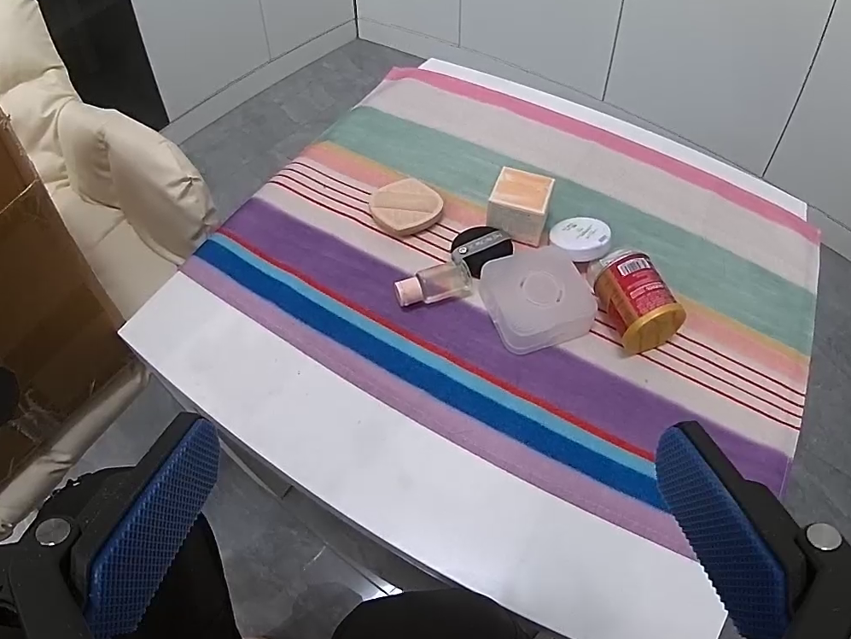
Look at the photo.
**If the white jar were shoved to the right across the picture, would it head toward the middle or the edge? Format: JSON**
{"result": "the edge"}

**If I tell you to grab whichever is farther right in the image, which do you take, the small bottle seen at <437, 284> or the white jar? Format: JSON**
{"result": "the white jar"}

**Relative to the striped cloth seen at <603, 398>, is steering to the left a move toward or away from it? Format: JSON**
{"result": "away from"}

